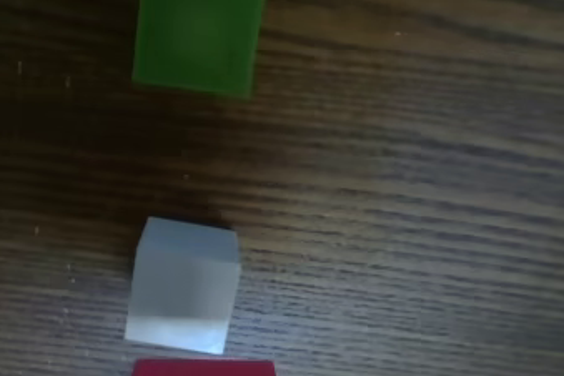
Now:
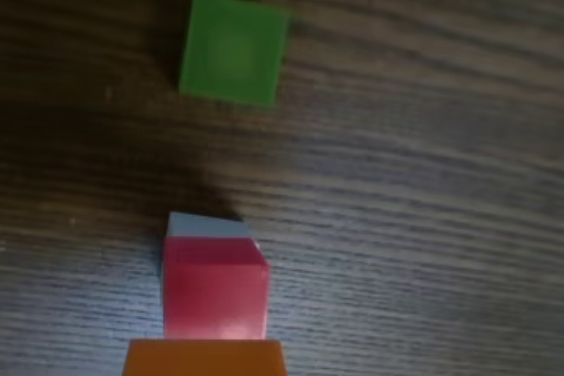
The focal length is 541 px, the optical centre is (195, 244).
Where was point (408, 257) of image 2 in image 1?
[436, 269]
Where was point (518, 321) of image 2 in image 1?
out of view
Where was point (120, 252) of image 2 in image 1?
[92, 264]
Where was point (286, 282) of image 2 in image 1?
[287, 298]
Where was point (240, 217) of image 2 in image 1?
[229, 224]
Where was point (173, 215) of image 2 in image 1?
[150, 221]
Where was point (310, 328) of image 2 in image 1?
[316, 350]
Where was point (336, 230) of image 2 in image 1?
[346, 238]
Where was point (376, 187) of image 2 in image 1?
[396, 186]
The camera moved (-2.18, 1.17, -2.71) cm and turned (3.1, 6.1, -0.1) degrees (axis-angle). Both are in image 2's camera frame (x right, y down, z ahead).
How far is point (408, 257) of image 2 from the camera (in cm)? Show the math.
Same point in image 1: (436, 269)
Lens distortion: small
Corrected for the turn = (436, 269) rotated by (-3.1, -6.1, 0.1) degrees = (371, 297)
Disparity in y = 297 - 257 = 40 px
Pixels from centre = 297 - 244 = 53 px
Depth = (focal length * move down - pixels from centre * move ahead) / disparity = (541 * 1.17 - 53 * (-2.71)) / 40 = (632.97 - (-143.63)) / 40 = 776.6 / 40 = 19.4 cm
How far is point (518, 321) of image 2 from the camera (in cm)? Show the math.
Same point in image 1: out of view, so can't triangulate
Estimated depth ~ 20.2 cm
